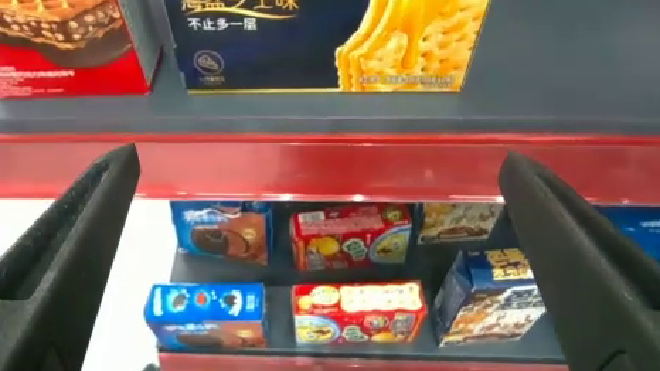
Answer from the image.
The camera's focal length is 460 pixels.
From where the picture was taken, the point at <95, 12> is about 0.224 metres away.
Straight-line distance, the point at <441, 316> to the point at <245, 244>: 0.263 metres.
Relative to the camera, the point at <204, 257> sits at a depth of 0.647 metres.
